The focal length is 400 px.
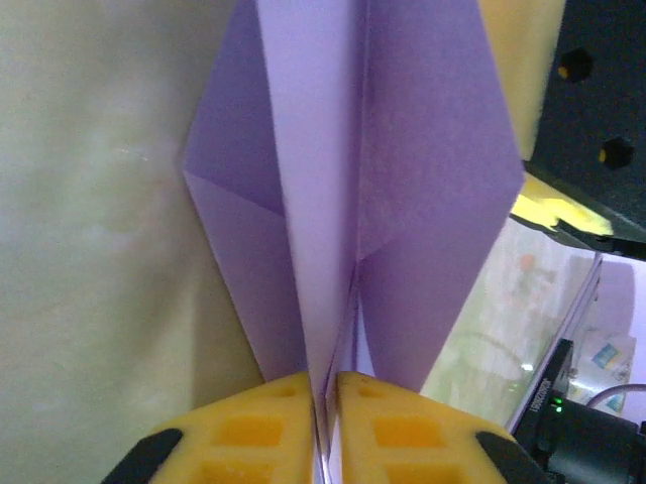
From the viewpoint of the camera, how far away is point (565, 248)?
34.2 centimetres

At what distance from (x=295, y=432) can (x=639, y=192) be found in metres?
0.074

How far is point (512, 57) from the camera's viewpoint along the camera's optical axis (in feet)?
0.228

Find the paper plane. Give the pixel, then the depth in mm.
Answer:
[404,201], 67 mm

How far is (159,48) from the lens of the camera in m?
0.062

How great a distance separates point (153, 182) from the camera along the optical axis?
6.4 centimetres

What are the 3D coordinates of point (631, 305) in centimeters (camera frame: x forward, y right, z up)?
(54.5, 42.8, -8.8)

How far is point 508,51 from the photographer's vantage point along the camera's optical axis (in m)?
0.070

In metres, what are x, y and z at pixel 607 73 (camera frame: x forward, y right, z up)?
(0.069, 0.050, 0.030)

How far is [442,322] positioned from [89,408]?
0.060 meters

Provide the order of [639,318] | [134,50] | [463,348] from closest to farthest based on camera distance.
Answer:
[134,50] → [463,348] → [639,318]

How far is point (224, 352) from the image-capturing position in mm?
80

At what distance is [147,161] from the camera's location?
6.3 centimetres

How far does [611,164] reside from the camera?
7.2cm

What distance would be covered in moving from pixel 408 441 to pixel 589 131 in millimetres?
64

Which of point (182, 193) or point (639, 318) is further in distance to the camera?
point (639, 318)

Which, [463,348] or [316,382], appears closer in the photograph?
[316,382]

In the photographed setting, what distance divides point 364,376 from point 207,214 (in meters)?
0.047
